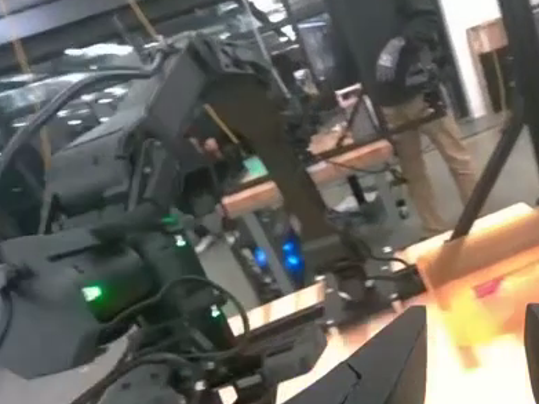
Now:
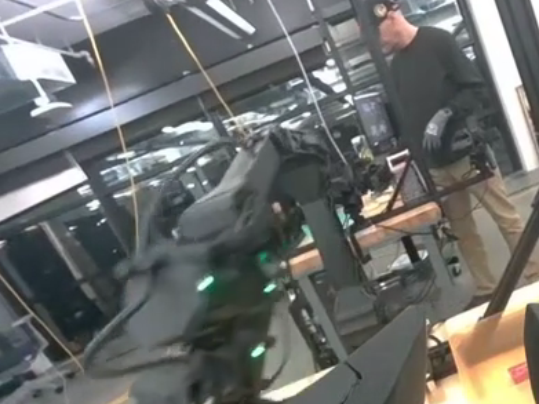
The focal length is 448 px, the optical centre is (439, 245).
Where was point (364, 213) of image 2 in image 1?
[313, 148]
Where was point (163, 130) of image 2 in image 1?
[67, 51]
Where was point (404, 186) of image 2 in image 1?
[355, 123]
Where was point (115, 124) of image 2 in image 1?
[10, 38]
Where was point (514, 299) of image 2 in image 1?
[477, 226]
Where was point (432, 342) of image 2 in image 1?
[398, 265]
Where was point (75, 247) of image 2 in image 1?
out of view
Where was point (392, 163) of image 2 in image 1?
[342, 97]
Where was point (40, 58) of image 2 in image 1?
out of view
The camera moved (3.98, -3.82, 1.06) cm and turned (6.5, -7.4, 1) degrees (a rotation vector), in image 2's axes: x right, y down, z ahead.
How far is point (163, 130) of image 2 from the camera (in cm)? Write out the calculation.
In image 1: (67, 51)
Lens distortion: too large to triangulate
Estimated depth ≈ 399.2 cm
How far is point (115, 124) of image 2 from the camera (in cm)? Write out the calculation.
In image 1: (10, 38)
Lens distortion: too large to triangulate
Estimated depth ≈ 395.8 cm
